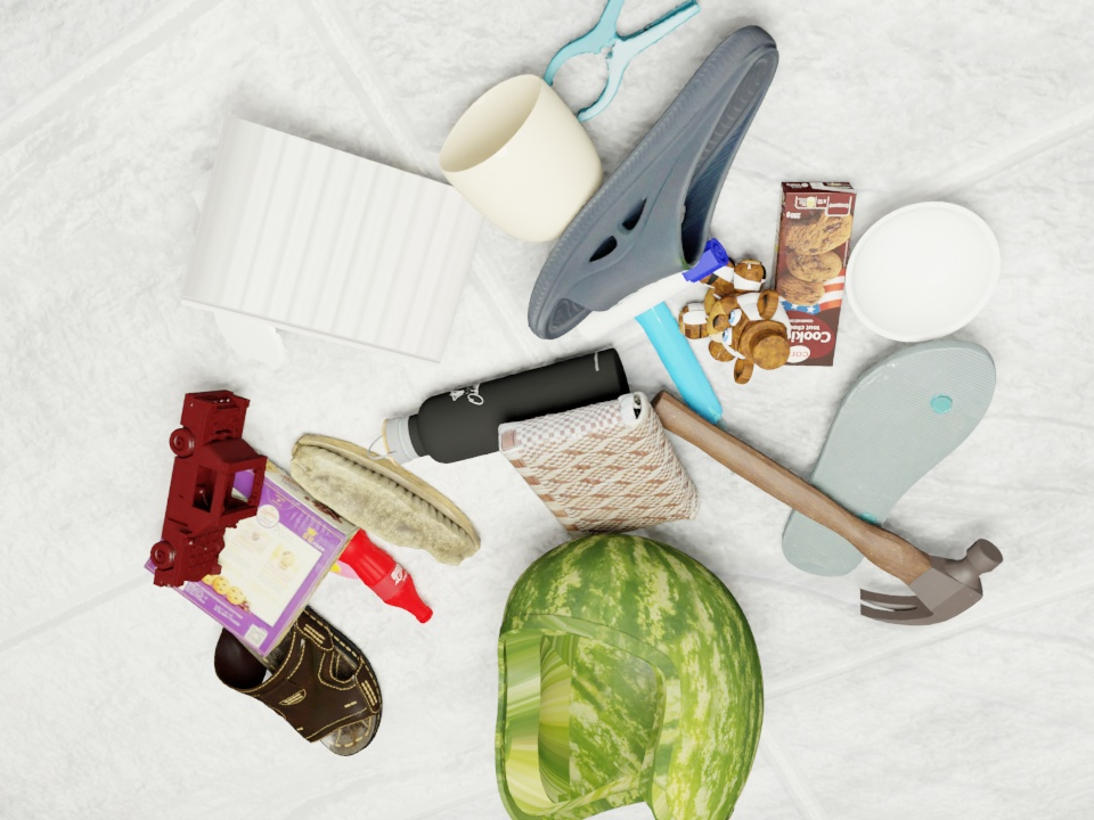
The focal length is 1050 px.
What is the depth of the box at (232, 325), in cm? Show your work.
Edge pixels: (199, 191), (277, 368)
Real span ≈ 15.6 cm
Apparent span = √((277 − 199)² + (368 − 191)²) = 193 px
Distance = focal length × real span / apparent span = 1050 × 15.6 / 193 = 84.9 cm
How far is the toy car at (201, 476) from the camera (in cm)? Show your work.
Edge pixels: (227, 390), (196, 581)
Real span ≈ 16.6 cm
Apparent span = √((227 − 196)² + (581 − 390)²) = 193 px
Distance = focal length × real span / apparent span = 1050 × 16.6 / 193 = 90.3 cm
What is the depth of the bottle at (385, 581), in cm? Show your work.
Edge pixels: (345, 546), (432, 613)
Real span ≈ 10.5 cm
Apparent span = √((432 − 345)² + (613 − 546)²) = 110 px
Distance = focal length × real span / apparent span = 1050 × 10.5 / 110 = 100.2 cm
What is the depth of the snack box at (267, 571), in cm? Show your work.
Edge pixels: (309, 496), (219, 624)
Real span ≈ 14.4 cm
Apparent span = √((309 − 219)² + (624 − 496)²) = 156 px
Distance = focal length × real span / apparent span = 1050 × 14.4 / 156 = 96.9 cm
